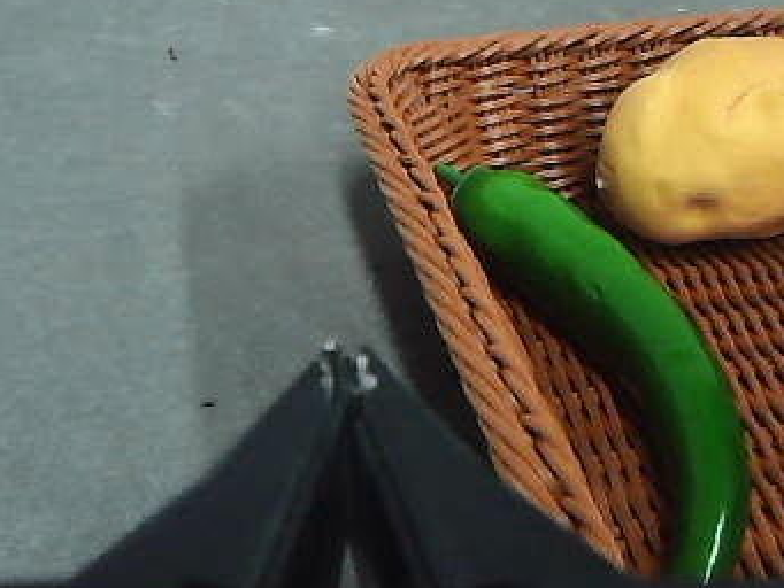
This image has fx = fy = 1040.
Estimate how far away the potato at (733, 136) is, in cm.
33.3
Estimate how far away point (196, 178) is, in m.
0.41
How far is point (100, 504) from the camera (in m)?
0.27
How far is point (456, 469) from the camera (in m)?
0.10
